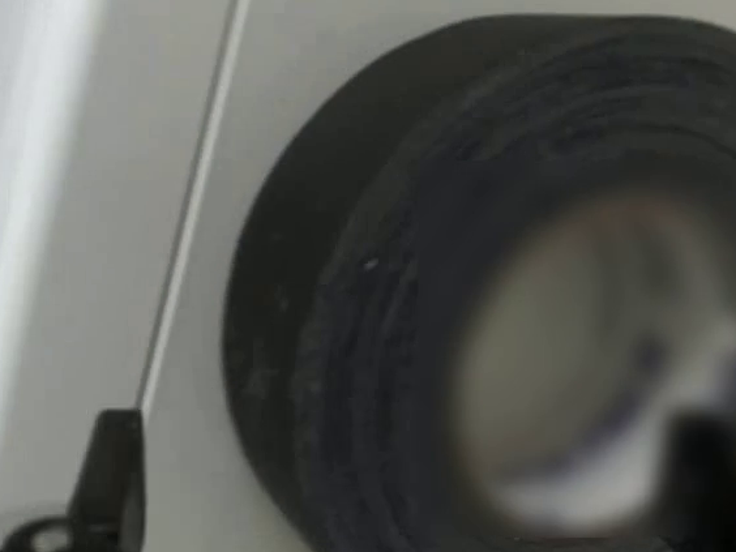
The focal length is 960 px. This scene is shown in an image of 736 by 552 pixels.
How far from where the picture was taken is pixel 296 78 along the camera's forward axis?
0.225 meters

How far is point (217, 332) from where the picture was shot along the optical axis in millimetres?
236

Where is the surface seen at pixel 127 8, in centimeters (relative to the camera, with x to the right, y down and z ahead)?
(-5.1, -5.7, 20.1)

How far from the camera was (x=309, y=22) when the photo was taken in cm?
22.2

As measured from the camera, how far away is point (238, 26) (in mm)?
213

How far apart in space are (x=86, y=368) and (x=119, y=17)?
80mm

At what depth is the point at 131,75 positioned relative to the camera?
20.5 centimetres

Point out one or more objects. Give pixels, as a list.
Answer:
- tape (356, 364)

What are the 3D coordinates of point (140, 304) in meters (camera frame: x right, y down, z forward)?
(-0.054, 0.007, 0.222)

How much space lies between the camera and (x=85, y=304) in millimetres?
216

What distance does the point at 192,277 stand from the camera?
0.744 ft

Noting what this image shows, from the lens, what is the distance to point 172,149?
21.3 centimetres

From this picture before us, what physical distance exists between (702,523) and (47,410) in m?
0.143
